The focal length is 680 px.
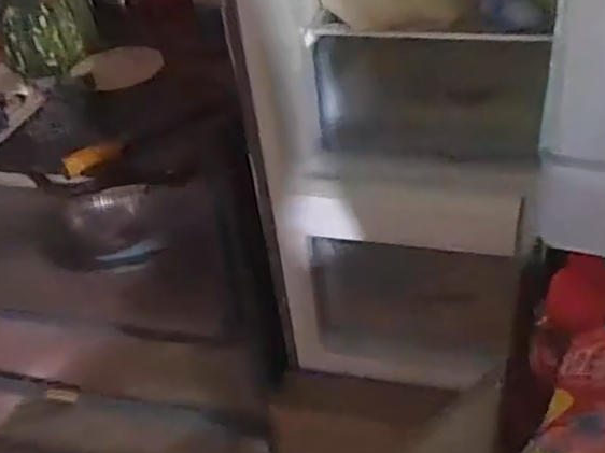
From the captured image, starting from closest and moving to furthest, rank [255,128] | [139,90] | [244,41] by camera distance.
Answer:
1. [244,41]
2. [255,128]
3. [139,90]

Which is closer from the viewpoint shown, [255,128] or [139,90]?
[255,128]

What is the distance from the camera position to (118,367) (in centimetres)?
205.4

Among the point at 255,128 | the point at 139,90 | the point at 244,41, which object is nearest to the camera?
the point at 244,41

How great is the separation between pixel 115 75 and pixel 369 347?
647mm

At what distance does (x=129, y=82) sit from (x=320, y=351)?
569mm

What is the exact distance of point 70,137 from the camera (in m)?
1.065

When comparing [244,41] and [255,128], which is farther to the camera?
[255,128]

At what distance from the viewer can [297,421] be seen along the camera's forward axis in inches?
50.09

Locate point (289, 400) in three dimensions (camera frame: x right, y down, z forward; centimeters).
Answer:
(-2.4, 32.5, 124.9)

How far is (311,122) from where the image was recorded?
1.021 metres

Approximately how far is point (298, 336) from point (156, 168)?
0.377 meters

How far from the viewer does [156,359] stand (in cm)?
206.2

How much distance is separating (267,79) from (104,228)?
17.86 inches

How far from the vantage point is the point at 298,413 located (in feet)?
4.161

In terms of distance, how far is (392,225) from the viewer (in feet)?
3.138

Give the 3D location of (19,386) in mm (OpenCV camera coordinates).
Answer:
(-831, 473, 1998)

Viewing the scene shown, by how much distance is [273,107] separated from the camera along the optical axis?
0.868 m

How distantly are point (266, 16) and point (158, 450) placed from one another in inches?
55.78

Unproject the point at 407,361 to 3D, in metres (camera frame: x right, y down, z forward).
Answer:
(0.196, 0.251, 1.247)

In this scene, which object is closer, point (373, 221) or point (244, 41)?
point (244, 41)

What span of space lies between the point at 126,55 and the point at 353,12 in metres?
0.453

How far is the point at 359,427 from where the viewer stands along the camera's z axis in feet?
4.265
